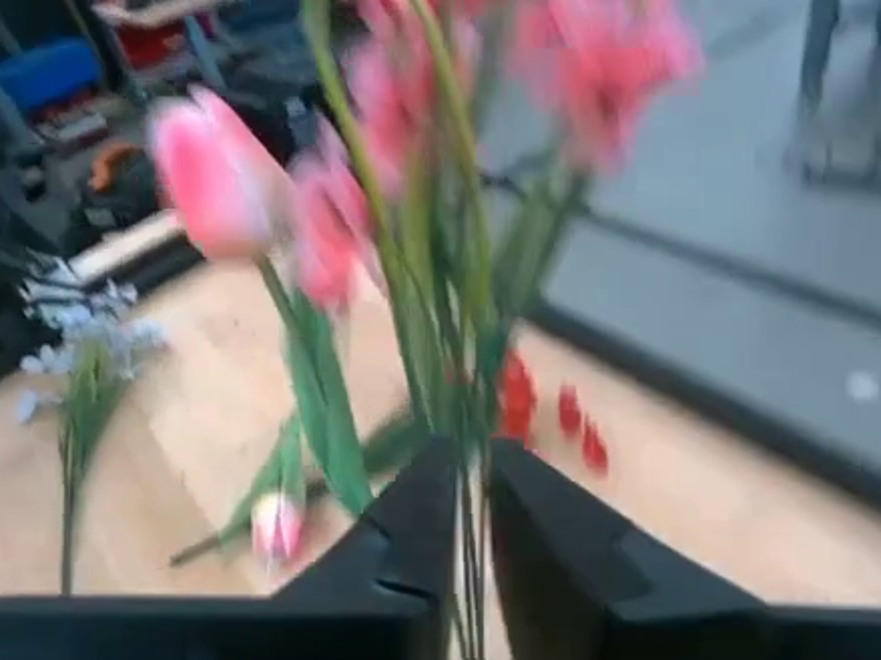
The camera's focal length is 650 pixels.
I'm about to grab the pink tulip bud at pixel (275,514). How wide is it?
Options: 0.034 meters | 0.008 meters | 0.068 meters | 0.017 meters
0.034 meters
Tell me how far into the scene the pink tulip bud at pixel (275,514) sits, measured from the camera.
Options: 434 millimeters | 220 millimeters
434 millimeters
